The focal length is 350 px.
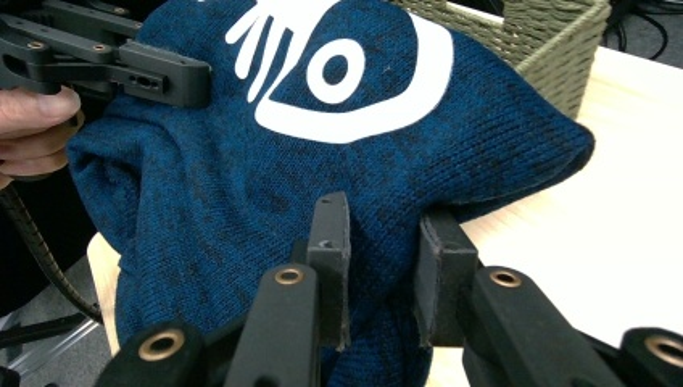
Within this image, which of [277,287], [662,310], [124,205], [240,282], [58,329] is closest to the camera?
[277,287]

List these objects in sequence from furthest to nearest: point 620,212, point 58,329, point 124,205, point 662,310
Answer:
point 58,329 > point 620,212 > point 662,310 > point 124,205

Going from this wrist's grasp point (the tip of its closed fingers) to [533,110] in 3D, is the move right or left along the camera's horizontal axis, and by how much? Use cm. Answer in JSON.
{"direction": "right", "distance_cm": 3.3}

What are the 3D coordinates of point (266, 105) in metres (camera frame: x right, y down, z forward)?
(-0.030, -0.035, 0.141)

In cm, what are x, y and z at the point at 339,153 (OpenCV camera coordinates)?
(-0.1, -1.1, 10.0)

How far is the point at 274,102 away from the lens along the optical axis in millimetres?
137

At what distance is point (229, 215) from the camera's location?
0.410 ft

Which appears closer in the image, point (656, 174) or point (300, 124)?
point (300, 124)

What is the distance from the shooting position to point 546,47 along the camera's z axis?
246 mm

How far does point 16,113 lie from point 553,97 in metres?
0.357

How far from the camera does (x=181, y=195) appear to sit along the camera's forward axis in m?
0.142

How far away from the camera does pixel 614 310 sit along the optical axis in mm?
248

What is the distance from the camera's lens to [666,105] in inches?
12.77

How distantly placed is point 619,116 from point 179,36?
0.381m

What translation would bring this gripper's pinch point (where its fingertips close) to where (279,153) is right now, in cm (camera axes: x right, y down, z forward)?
(-3.0, -2.0, 0.9)

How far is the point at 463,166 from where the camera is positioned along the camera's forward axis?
0.078 m

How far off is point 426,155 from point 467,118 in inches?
0.48

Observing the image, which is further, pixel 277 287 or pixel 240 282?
pixel 240 282

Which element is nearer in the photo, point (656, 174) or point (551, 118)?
point (551, 118)

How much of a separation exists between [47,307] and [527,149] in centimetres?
166.2

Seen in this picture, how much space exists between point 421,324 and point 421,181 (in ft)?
0.110

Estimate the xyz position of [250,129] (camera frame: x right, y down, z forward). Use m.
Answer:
(-0.037, -0.026, 0.145)

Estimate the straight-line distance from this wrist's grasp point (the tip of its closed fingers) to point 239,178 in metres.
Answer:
0.055

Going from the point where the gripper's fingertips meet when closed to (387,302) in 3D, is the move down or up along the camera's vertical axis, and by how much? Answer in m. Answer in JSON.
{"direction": "down", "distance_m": 0.021}

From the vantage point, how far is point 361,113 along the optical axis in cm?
9.7

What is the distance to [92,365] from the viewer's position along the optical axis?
117.8 centimetres

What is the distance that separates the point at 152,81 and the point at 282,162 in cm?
9.6
